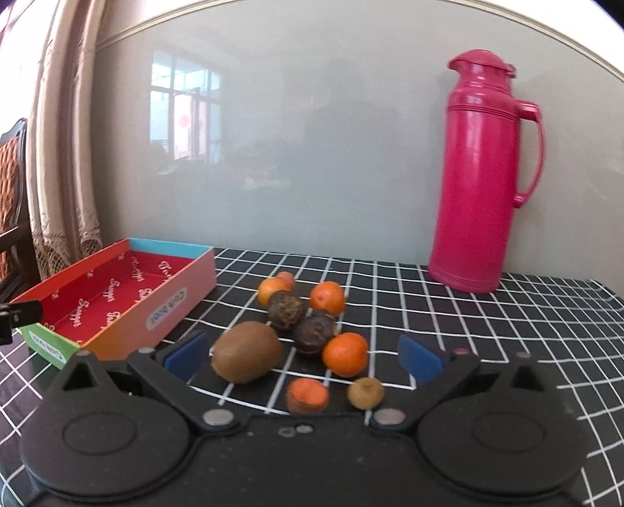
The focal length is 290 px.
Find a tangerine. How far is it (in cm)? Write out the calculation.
Position in the image: (345, 354)
Edge pixels: (321, 356), (367, 354)
Span in pixels = sqrt((367 - 321)^2 + (356 - 354)^2) = 46 px
True span ≈ 4.0 cm
Depth = focal length * true span / span in pixels = 290 * 4.0 / 46 = 25.2 cm
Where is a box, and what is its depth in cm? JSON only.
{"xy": [117, 296], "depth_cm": 34.5}
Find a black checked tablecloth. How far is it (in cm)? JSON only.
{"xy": [487, 323], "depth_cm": 32.0}
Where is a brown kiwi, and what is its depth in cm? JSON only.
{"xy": [247, 357], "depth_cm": 22.0}
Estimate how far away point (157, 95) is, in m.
0.501
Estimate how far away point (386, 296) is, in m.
0.390
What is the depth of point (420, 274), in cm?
46.1
